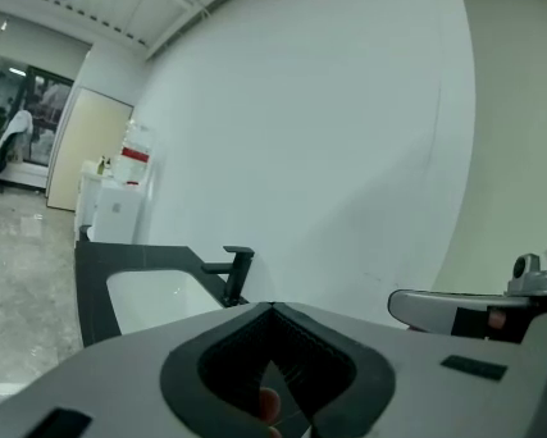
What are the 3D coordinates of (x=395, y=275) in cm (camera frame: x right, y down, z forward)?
(26.9, 12.9, 38.3)

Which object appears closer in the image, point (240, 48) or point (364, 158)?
point (364, 158)

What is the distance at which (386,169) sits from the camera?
0.414 m

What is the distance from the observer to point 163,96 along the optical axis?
4.744 ft

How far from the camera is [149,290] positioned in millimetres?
539

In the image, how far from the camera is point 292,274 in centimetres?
53.2

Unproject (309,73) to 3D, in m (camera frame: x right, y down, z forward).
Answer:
(0.126, -0.500, 0.560)

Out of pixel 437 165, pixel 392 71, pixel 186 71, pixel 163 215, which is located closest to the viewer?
pixel 437 165

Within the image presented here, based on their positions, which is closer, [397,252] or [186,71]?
[397,252]

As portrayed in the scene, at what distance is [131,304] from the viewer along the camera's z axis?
470 millimetres

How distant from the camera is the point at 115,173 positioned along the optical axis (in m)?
1.029

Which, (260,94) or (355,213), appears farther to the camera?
(260,94)

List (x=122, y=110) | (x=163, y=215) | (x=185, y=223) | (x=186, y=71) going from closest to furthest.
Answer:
(x=185, y=223)
(x=163, y=215)
(x=186, y=71)
(x=122, y=110)

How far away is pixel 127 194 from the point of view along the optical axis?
1070mm

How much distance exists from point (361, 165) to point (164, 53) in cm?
314.8

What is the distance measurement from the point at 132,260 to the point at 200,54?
1.509 m

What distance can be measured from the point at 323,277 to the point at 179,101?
144.8cm

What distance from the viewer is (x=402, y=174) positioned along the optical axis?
39.1cm

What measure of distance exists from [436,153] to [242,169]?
592 millimetres

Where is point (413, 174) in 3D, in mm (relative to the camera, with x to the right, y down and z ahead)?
(316, -97, 377)

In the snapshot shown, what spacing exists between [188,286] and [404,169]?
0.728 meters

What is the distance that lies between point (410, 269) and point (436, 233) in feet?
0.309

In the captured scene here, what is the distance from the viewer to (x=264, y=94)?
673mm
